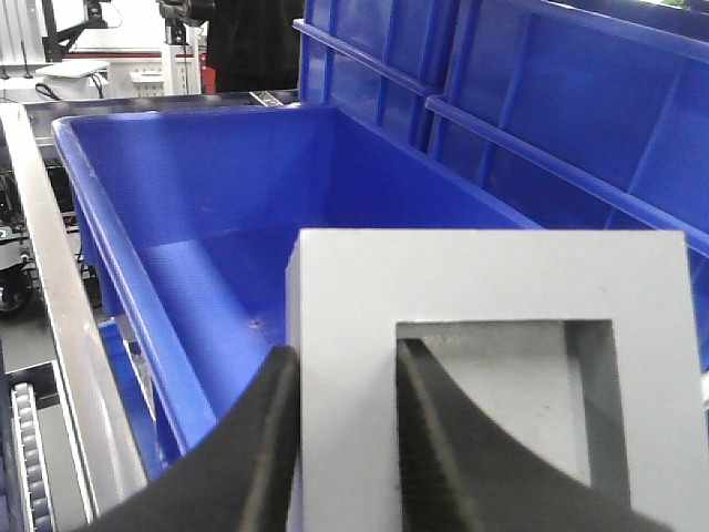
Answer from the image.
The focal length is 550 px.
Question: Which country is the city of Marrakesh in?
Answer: Morocco

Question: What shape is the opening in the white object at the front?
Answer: The opening looks roughly rectangular.

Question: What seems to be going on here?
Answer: It looks like items are being handled or sorted around plastic containers.

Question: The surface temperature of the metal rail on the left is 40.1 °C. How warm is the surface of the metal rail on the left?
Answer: The metal rail's surface is at 40.1 °C.

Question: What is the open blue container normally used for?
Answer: Holding or carrying items

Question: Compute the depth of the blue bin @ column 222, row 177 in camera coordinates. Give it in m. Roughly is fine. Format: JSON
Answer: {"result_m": 0.67}

